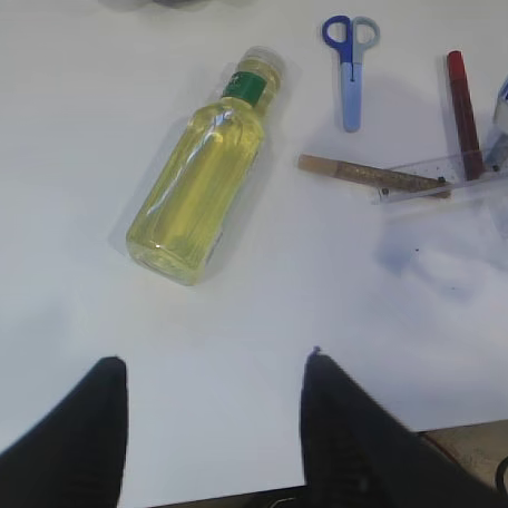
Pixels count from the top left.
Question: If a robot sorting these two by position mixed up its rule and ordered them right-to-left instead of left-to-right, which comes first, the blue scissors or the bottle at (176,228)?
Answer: the blue scissors

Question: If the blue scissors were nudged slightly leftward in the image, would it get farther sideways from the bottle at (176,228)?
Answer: no

